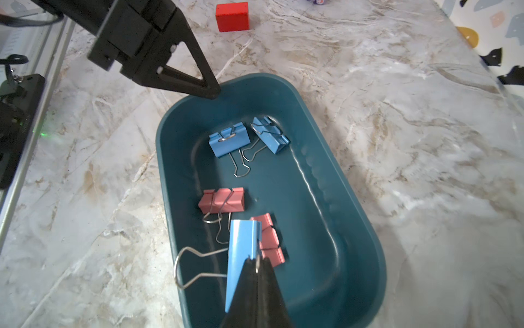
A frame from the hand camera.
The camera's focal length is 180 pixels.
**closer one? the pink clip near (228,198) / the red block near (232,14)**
the pink clip

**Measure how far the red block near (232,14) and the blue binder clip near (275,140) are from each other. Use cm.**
24.3 cm

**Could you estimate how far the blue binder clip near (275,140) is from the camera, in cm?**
23.6 cm

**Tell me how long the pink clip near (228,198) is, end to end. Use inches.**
2.1 in

